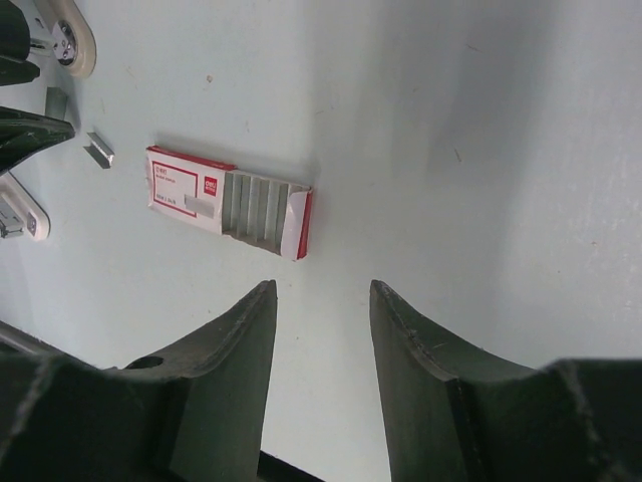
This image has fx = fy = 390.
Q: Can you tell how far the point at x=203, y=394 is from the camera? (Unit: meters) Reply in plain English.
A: Looks like 0.061m.
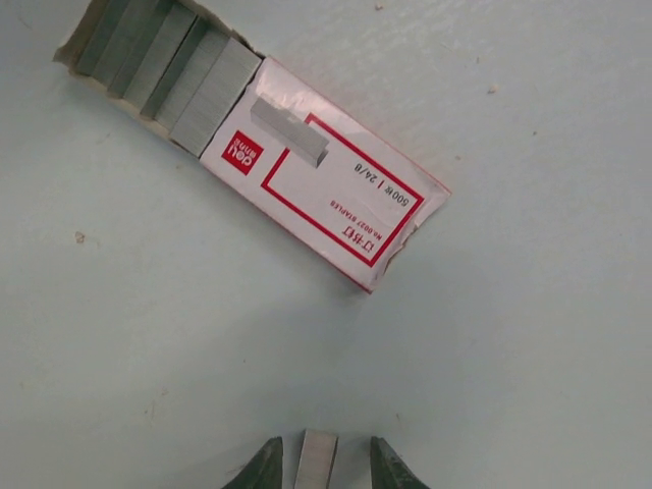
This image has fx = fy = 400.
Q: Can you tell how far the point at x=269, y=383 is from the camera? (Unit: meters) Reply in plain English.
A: Looks like 0.118m.
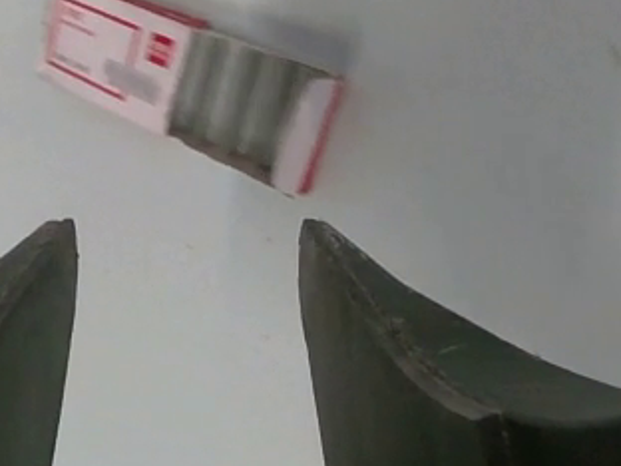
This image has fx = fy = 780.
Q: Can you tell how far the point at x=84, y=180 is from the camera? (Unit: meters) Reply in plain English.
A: Looks like 0.293m.
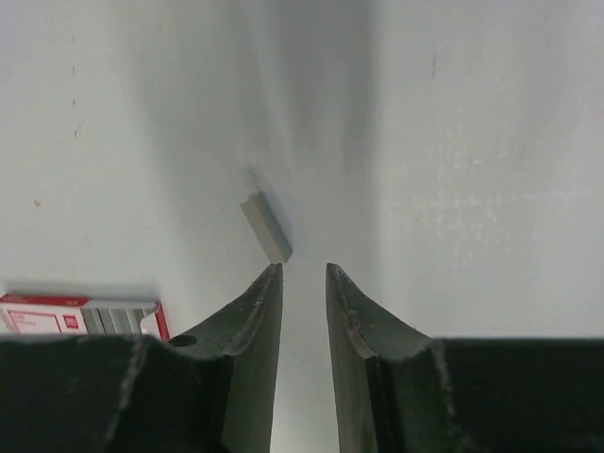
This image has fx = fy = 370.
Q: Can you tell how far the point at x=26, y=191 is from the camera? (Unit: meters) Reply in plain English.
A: Looks like 0.216m.
